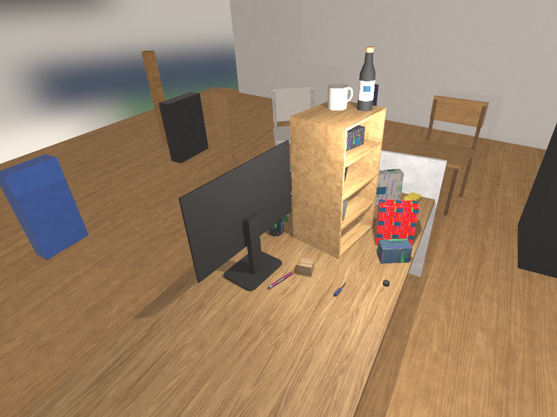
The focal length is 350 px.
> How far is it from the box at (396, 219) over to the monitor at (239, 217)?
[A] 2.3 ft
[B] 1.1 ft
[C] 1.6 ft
A
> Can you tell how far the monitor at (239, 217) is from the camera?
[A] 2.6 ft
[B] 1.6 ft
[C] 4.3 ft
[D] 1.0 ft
C
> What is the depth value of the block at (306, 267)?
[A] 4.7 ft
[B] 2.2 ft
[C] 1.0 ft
A
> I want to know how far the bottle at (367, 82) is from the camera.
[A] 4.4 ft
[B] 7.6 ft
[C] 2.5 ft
A
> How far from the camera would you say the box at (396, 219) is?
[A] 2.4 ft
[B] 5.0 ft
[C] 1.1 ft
B
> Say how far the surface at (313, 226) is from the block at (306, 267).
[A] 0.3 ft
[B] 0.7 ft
B
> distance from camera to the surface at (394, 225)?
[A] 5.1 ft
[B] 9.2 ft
A
